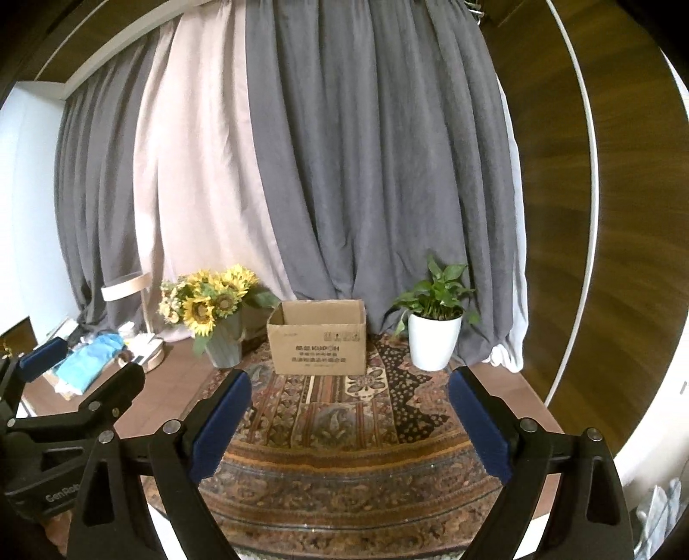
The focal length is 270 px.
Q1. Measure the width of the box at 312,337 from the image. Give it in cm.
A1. I'd say 22.7 cm.

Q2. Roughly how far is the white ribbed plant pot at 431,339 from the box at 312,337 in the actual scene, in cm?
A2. Roughly 27.9 cm in a straight line.

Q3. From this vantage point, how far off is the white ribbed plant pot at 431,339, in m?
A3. Maybe 0.601 m.

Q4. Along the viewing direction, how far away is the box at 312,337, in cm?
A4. Somewhere near 59.6 cm.

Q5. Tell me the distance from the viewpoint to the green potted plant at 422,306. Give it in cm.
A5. Estimated at 62.1 cm.

